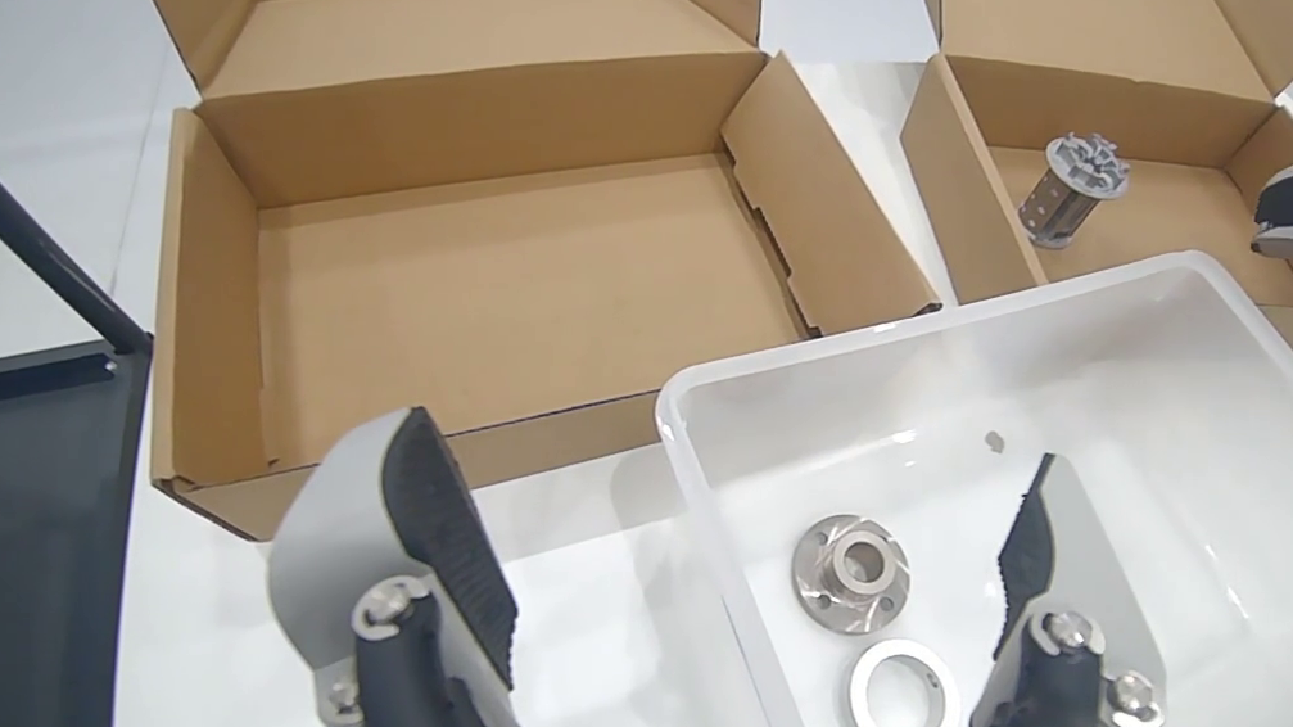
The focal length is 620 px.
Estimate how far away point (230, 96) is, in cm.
30.0
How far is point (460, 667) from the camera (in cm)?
8.4
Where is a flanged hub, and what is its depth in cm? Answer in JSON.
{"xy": [848, 573], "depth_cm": 28.4}
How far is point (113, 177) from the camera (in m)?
1.01
